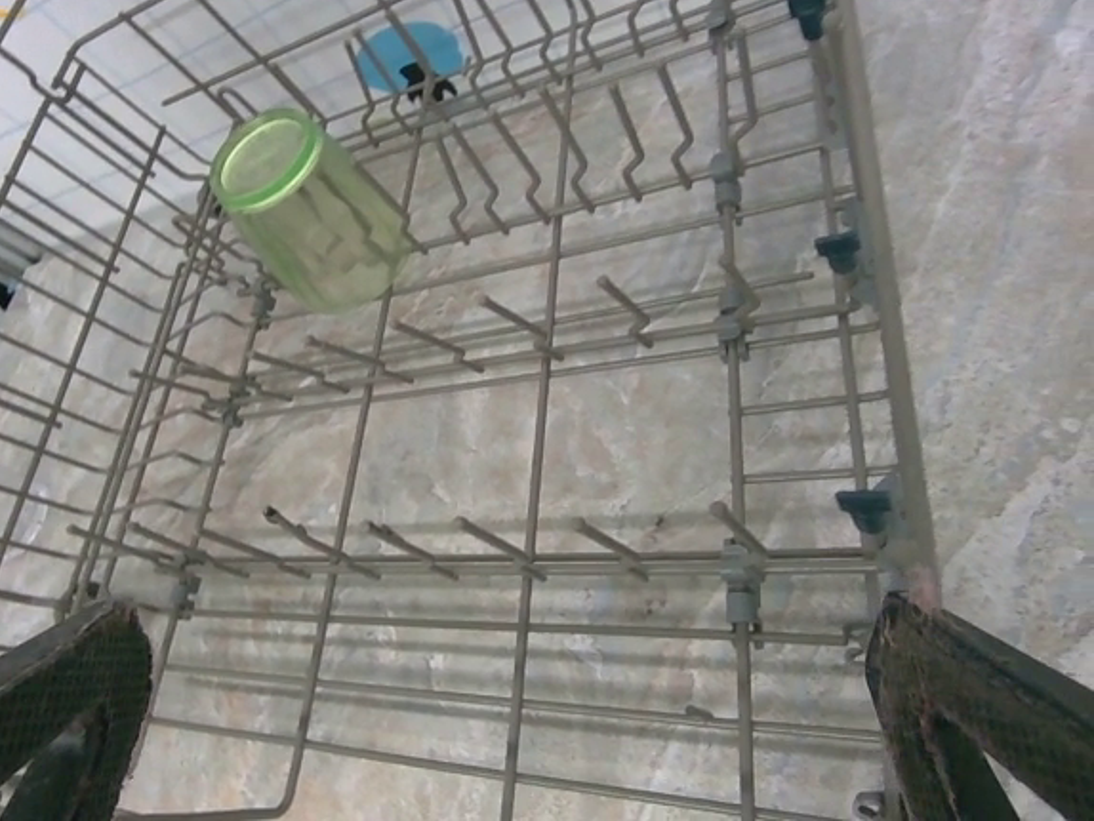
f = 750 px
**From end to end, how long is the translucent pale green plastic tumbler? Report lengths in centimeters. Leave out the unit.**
11.5

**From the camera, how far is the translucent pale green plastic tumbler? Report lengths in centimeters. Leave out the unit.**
37.4

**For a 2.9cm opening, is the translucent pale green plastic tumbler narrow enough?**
no

